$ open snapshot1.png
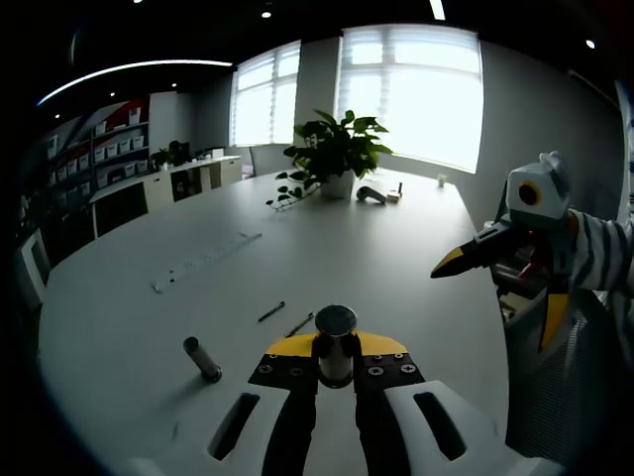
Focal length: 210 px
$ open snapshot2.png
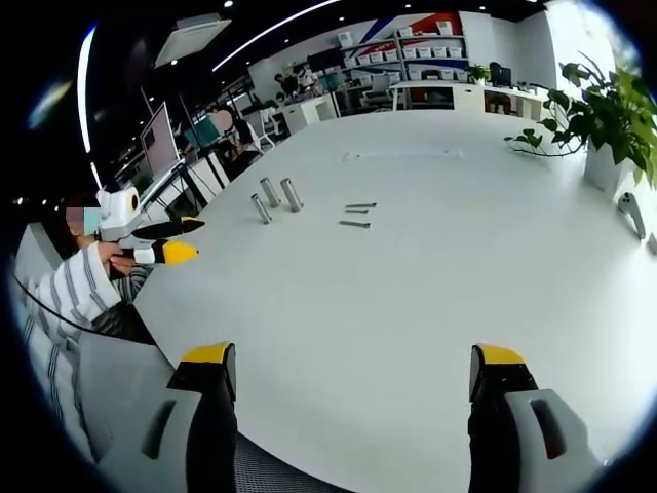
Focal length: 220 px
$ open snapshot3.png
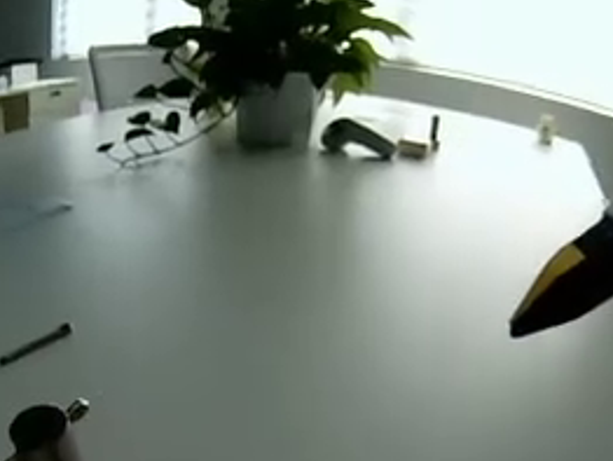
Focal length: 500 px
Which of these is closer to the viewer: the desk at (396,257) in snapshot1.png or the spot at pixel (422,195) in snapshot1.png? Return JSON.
{"value": "desk at (396,257) in snapshot1.png"}
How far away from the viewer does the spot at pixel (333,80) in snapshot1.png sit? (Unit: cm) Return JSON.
{"value_cm": 209.4}
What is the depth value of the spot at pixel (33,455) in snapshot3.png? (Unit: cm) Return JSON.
{"value_cm": 11.4}
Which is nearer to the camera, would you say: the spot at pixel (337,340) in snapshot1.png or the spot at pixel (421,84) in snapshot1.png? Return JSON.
{"value": "spot at pixel (337,340) in snapshot1.png"}
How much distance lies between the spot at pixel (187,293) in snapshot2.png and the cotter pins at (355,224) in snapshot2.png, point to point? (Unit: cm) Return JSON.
{"value_cm": 33.6}
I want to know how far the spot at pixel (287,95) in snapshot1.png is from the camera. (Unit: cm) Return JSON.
{"value_cm": 262.7}
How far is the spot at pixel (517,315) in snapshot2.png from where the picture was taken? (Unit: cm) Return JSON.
{"value_cm": 16.4}
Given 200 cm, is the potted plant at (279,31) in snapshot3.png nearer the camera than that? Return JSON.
{"value": true}
